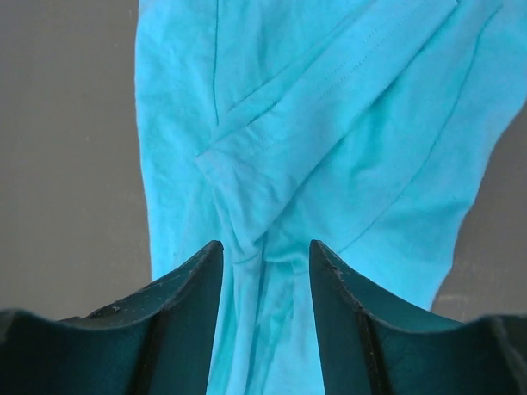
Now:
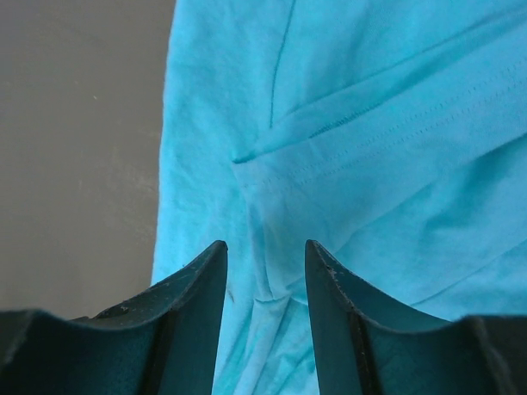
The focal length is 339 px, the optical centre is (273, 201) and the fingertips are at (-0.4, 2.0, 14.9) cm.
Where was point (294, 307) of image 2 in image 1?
[269, 268]
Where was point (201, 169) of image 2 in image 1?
[174, 172]
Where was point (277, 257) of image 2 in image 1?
[240, 219]
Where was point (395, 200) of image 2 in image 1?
[318, 156]
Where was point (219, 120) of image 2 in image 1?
[180, 129]
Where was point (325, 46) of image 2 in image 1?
[242, 60]
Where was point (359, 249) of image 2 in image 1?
[304, 204]
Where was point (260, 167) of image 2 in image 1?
[214, 153]
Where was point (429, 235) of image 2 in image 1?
[354, 180]
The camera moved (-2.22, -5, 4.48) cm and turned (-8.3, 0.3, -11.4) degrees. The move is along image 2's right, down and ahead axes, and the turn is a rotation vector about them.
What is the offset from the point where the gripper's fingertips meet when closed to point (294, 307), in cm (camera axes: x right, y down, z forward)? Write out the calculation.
Match in image 1: (269, 268)
Lens distortion: small
Without the rotation = (269, 268) rotated by (8.3, -0.3, 11.4) degrees = (259, 216)
Shift in y = 216 - 307 = -91 px
Pixels from centre = 216 - 201 = 15 px
Depth = (focal length · move down - pixels from centre · move ahead) / shift = (339 · (-5) - 15 · 4.48) / (-91) = (-1695 - 67.2) / (-91) = -1762.2 / (-91) = 19.4 cm
Right of the camera = (x - centre x) · depth / focal length = (294 - 273) · 19.4 / 339 = 1.2 cm
Down from the camera = (y - centre y) · depth / focal length = (307 - 201) · 19.4 / 339 = 6.1 cm
From the fingertips = (right, down, depth) - fingertips = (1.2, 6.1, 19.4) - (-0.4, 2.0, 14.9) = (1.6, 4.1, 4.5) cm
Would closing now pinch that exact spot? no
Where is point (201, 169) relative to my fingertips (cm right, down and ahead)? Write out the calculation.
Match in image 1: (174, 172)
Lens distortion: small
Without the rotation = (174, 172) rotated by (8.3, -0.3, 11.4) degrees = (182, 102)
Shift in y = 102 - 169 = -67 px
Pixels from centre = 102 - 201 = -99 px
Depth = (focal length · move down - pixels from centre · move ahead) / shift = (339 · (-5) - (-99) · 4.48) / (-67) = (-1695 - (-443.52)) / (-67) = -1251.48 / (-67) = 18.7 cm
Right of the camera = (x - centre x) · depth / focal length = (201 - 273) · 18.7 / 339 = -4.0 cm
Down from the camera = (y - centre y) · depth / focal length = (169 - 201) · 18.7 / 339 = -1.8 cm
From the fingertips = (right, down, depth) - fingertips = (-4.0, -1.8, 18.7) - (-0.4, 2.0, 14.9) = (-3.6, -3.8, 3.8) cm
Would closing now pinch that exact spot? no
